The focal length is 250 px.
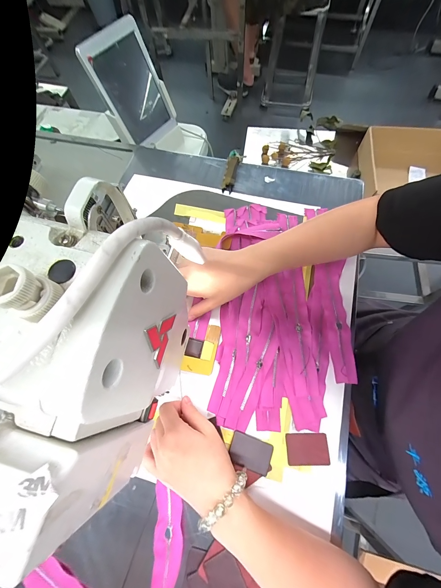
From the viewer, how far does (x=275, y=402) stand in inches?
12.80

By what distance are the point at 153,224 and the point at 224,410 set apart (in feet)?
0.878

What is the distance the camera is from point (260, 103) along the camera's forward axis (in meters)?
1.809

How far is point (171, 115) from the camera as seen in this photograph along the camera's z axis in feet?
2.085

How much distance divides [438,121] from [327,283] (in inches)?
96.58

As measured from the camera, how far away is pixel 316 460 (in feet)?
0.997

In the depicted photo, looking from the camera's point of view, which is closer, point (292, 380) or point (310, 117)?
point (292, 380)

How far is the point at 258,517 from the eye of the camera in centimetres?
24.1

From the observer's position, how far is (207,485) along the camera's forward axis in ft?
0.810

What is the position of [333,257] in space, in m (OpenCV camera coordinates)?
(0.163, -0.053, 0.354)

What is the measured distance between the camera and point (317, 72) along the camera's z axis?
195.7cm

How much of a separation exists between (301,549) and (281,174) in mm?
538

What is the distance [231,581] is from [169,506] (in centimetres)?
9.7

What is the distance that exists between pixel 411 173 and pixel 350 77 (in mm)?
1893

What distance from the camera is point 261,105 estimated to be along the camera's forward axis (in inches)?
71.14

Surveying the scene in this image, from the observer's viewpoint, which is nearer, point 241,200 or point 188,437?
point 188,437

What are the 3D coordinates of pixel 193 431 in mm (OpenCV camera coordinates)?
(-30, 153, 273)

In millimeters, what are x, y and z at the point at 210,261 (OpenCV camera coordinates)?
(-14, -43, 327)

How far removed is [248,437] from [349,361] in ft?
0.566

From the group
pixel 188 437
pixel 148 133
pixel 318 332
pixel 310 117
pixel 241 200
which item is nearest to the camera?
pixel 188 437

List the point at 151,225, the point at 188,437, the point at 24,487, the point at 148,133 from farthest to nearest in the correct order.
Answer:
the point at 148,133, the point at 188,437, the point at 151,225, the point at 24,487

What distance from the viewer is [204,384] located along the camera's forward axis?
34.1 centimetres

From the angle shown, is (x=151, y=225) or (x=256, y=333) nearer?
(x=151, y=225)
